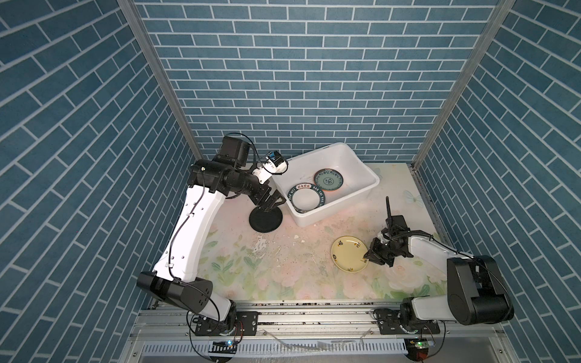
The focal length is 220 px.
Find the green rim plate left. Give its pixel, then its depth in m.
(305, 198), 1.068 m
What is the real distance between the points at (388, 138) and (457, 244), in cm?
57.6
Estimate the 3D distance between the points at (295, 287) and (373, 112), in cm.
82.6
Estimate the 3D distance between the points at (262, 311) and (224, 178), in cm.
56.8
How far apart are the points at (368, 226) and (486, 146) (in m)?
0.53
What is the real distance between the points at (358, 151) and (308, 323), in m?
0.85
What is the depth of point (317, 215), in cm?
86.4
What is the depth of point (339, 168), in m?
1.21
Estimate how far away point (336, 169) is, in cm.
120.7
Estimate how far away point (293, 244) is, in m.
0.94
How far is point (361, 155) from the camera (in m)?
1.22
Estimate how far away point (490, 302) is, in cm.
43.5
